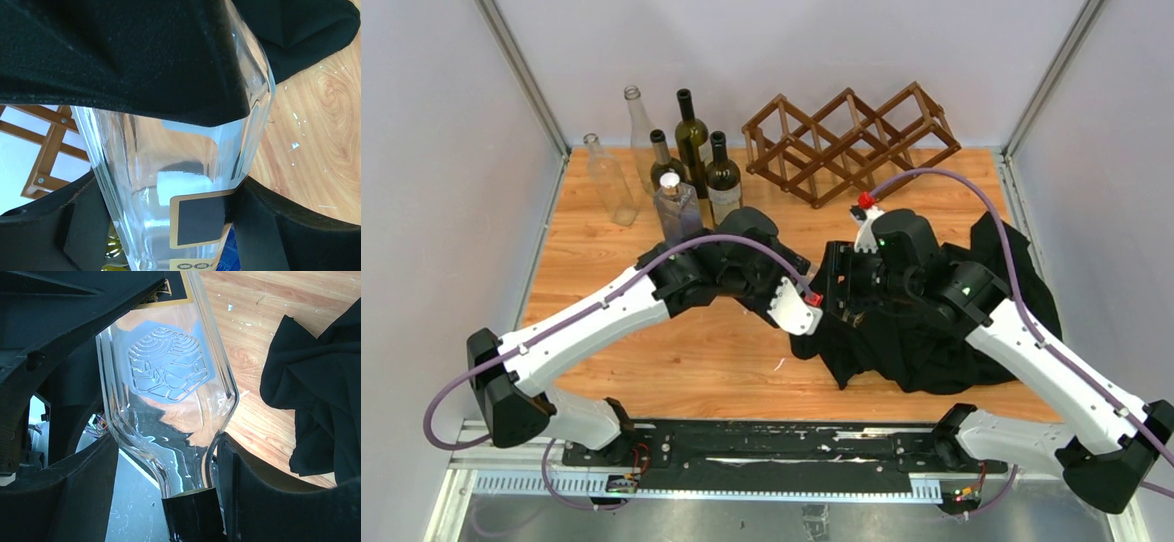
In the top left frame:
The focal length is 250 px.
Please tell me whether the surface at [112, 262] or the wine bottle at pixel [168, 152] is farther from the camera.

the surface at [112, 262]

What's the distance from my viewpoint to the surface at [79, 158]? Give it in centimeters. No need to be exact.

53 centimeters

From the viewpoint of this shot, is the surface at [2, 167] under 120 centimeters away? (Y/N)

Y

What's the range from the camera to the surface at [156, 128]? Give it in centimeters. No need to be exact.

8 centimeters

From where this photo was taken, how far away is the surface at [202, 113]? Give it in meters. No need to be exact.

0.06 meters

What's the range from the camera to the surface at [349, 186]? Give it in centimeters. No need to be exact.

31 centimeters

